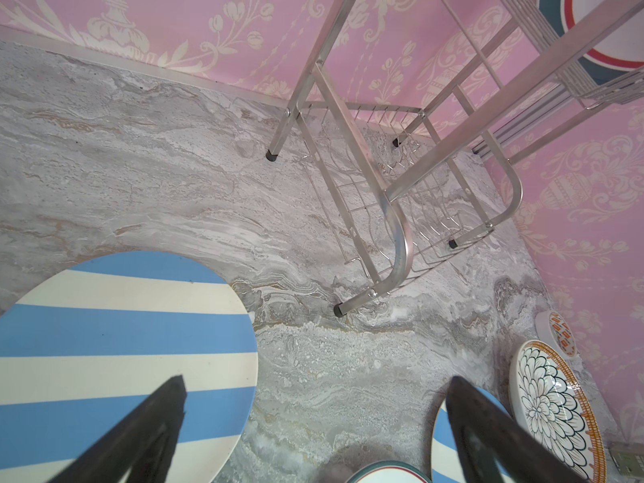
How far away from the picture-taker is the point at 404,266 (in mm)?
248

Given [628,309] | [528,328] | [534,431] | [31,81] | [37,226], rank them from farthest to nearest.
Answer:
[628,309] > [528,328] > [534,431] > [31,81] > [37,226]

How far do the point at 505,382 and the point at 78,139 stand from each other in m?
0.675

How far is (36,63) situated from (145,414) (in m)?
0.406

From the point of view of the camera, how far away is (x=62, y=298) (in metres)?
0.218

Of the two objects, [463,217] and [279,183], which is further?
[463,217]

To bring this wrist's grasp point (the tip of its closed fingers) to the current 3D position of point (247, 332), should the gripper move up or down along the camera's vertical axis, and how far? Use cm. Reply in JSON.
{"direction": "down", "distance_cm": 3.7}

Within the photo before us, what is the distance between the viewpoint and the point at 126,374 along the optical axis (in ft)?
0.738

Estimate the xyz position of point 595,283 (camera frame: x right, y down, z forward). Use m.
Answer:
(0.634, 0.091, 0.644)

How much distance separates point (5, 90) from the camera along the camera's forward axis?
0.260m

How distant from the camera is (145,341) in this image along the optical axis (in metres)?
0.239

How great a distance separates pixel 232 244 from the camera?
0.318 meters

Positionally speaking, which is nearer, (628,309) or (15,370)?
(15,370)

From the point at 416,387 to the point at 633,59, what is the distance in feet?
1.285

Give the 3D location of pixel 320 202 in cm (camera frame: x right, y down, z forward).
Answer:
(-0.2, -5.6, 41.2)

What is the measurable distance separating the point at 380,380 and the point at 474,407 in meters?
0.287

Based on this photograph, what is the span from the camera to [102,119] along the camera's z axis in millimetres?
297

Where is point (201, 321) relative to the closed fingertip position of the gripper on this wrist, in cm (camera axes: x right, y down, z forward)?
(-11.6, 2.4, 17.1)

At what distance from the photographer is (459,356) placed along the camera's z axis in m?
0.432

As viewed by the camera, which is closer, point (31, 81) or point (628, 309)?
point (31, 81)

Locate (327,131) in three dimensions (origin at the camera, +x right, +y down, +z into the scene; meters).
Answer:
(0.010, -0.187, 0.489)

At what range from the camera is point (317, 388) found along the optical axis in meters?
0.302

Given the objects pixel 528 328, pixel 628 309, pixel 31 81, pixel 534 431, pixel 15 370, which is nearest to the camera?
pixel 15 370

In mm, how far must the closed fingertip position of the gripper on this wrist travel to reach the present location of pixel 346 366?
253

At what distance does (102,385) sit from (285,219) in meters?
0.240

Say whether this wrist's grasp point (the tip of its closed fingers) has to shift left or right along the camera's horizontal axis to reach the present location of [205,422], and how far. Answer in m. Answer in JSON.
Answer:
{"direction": "left", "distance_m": 0.099}

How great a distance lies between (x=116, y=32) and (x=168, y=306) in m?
0.335
